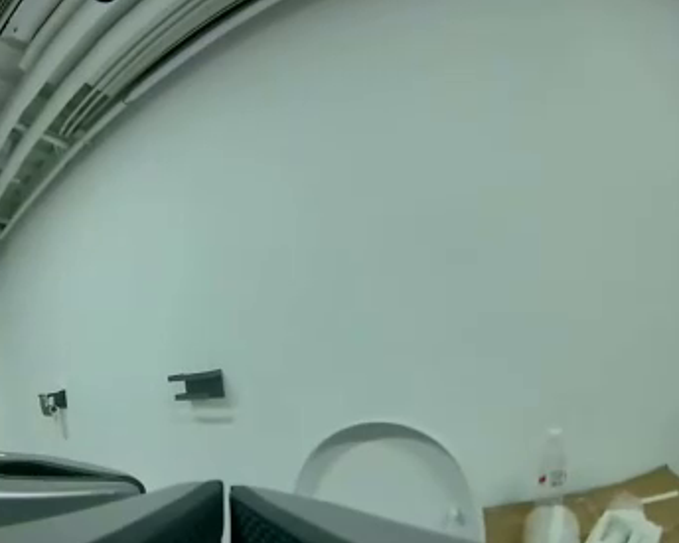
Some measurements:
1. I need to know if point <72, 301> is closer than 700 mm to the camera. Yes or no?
no
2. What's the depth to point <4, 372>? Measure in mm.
1237
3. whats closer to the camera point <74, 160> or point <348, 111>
point <348, 111>
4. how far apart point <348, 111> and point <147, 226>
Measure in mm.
872
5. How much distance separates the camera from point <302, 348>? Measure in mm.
825
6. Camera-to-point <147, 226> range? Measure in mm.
1061
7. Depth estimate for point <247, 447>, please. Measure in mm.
795
